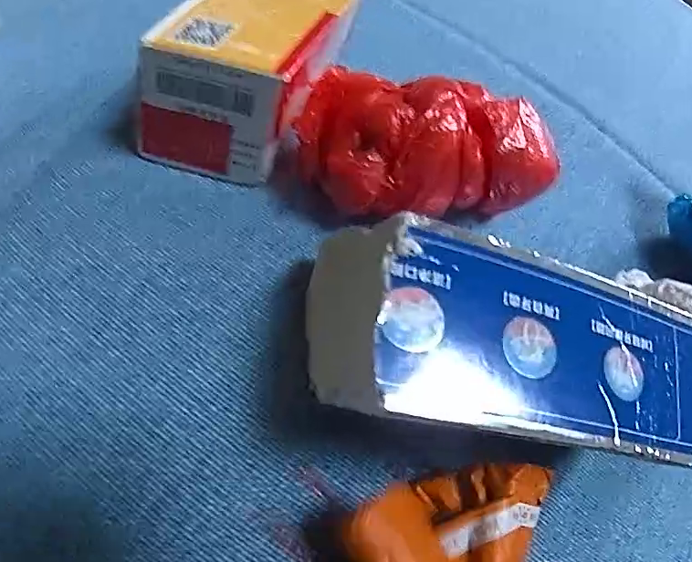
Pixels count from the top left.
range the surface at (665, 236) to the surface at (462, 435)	15.0 cm
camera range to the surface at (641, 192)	23.6 cm
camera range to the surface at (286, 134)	16.7 cm
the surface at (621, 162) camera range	24.5 cm
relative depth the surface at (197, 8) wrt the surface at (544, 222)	-4.8 cm
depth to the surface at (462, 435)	14.5 cm
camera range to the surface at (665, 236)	22.2 cm
